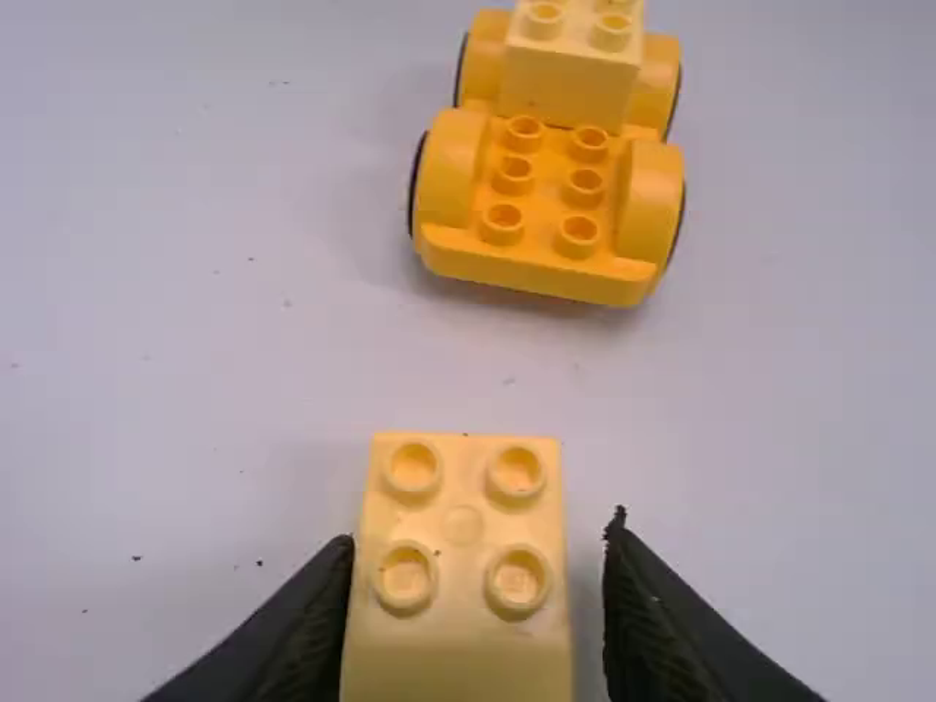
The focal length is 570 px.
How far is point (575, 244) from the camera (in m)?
0.115
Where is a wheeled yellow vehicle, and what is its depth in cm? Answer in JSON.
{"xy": [547, 189], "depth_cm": 12.6}
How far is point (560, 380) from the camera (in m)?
0.125
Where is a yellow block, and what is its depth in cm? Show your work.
Position in the image: (459, 585)
Endpoints: (354, 567), (565, 567)
Size in the image = 565 - 354 = 211 px
True size: about 3.0 cm
Depth = focal length * true size / size in the image = 570 * 3.0 / 211 = 8.1 cm
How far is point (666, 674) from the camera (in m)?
0.066
